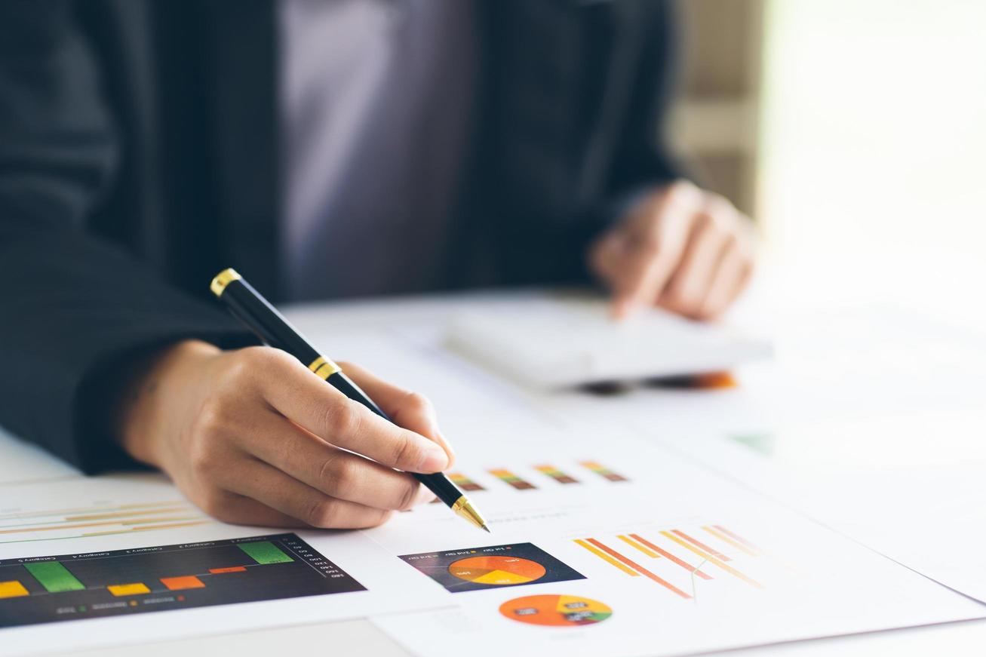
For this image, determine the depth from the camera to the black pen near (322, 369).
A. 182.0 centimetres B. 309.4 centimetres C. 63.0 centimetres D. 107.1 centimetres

C

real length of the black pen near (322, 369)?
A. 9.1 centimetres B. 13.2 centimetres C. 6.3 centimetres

B

